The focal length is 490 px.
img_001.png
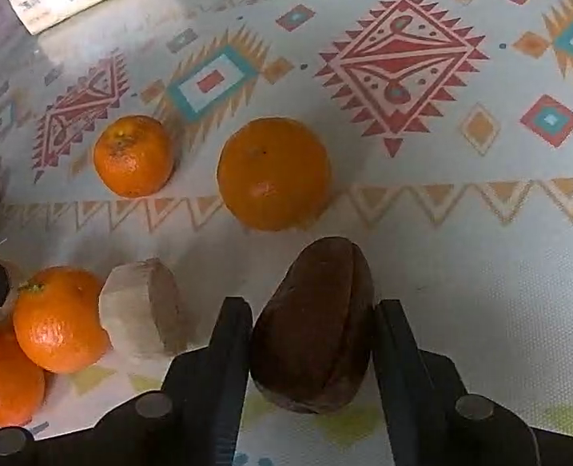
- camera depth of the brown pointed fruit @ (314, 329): 0.11m.
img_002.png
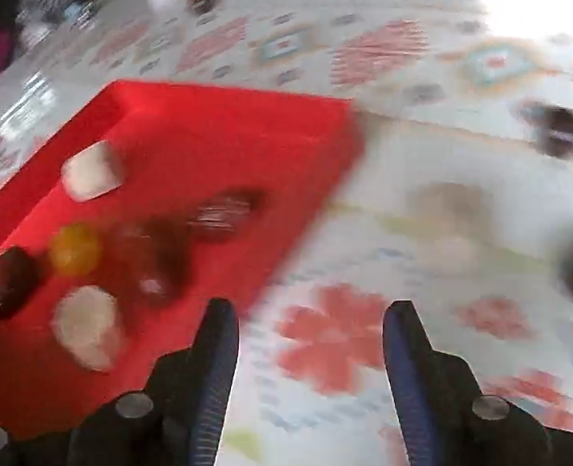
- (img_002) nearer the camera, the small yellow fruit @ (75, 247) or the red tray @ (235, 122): The small yellow fruit.
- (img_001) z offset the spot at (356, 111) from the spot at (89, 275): 0.03m.
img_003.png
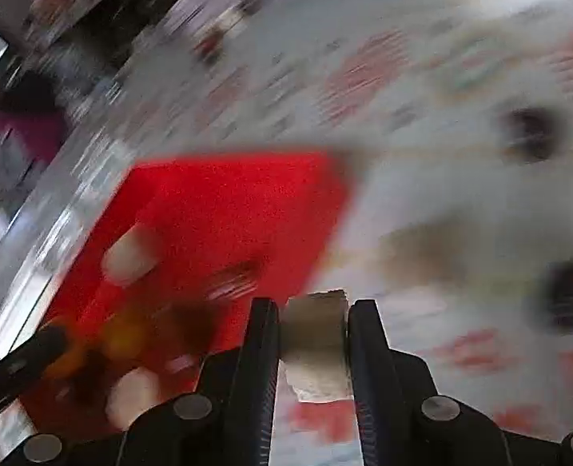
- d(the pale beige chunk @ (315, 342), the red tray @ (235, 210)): 0.23m.
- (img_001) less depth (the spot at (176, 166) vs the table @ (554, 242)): The table @ (554, 242).
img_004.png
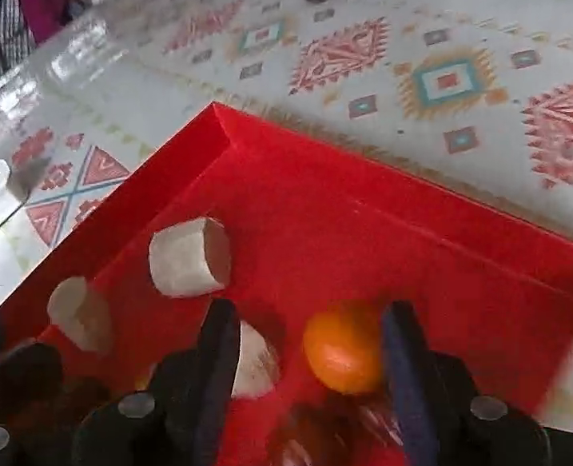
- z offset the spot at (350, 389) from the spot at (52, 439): 0.10m.
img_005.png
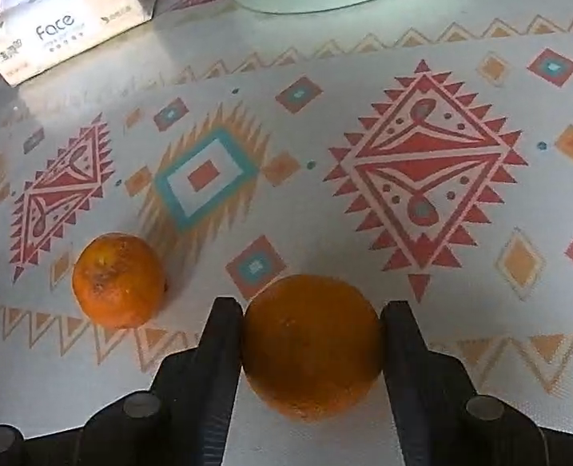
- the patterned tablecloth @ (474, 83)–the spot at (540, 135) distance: 0.04m.
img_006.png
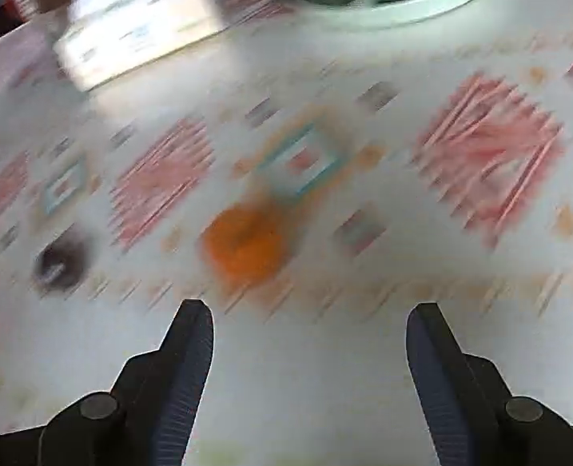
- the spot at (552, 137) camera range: 0.19m.
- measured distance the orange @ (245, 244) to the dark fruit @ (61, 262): 0.12m.
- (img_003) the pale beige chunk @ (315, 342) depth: 0.12m.
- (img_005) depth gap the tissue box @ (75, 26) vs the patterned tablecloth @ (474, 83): 0.13m.
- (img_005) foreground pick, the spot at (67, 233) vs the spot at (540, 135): The spot at (540, 135).
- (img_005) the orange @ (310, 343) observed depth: 0.10m.
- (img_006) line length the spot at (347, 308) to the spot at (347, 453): 0.06m.
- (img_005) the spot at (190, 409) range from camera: 0.08m.
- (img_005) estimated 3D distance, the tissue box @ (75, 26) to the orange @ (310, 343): 0.32m.
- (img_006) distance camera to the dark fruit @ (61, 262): 0.24m.
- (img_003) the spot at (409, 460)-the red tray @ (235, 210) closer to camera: The spot at (409, 460).
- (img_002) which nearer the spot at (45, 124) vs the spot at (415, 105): The spot at (415, 105).
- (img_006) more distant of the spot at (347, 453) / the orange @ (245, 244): The orange @ (245, 244).
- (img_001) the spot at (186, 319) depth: 0.16m.
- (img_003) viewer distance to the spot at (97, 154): 0.65m.
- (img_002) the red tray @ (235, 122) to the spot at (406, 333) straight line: 0.24m.
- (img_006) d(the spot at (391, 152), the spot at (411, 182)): 0.02m.
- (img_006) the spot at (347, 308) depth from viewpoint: 0.19m.
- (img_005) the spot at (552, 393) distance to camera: 0.11m.
